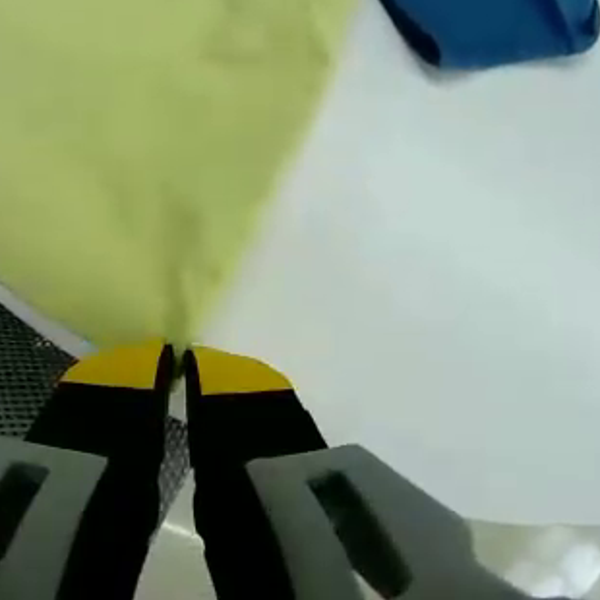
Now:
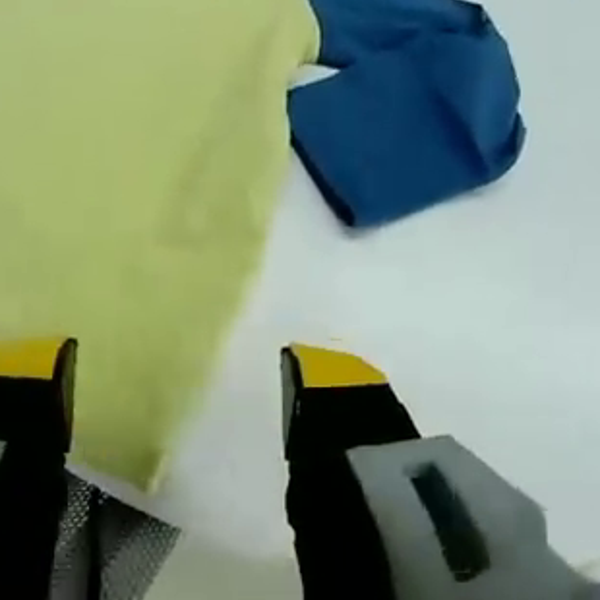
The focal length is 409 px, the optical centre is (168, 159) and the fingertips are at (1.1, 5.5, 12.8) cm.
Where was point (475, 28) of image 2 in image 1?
out of view
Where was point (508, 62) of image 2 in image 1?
out of view
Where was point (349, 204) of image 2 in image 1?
[433, 37]
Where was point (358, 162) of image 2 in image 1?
out of view
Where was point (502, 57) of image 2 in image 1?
out of view
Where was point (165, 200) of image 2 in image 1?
[209, 15]
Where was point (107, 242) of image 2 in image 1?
[135, 63]
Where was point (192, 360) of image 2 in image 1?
[248, 184]
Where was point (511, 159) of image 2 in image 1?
[591, 40]
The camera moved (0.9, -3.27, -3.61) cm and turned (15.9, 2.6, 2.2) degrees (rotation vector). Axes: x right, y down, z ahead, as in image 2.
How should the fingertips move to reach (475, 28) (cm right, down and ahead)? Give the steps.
In image 1: out of view, so can't triangulate
Depth ≈ 21.3 cm
Right of the camera ≈ 21.2 cm
Down from the camera ≈ -9.1 cm
Offset = (right, down, depth) - fingertips = (21.2, -9.1, 21.3) - (1.1, 5.5, 12.8) = (20.1, -14.6, 8.5) cm
If I closed now, would that point be between the fingertips? no
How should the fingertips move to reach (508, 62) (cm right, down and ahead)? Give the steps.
In image 1: out of view, so can't triangulate
Depth ≈ 18.8 cm
Right of the camera ≈ 21.6 cm
Down from the camera ≈ -6.1 cm
Offset = (right, down, depth) - fingertips = (21.6, -6.1, 18.8) - (1.1, 5.5, 12.8) = (20.5, -11.6, 6.0) cm
If I closed now, would that point be between the fingertips? no
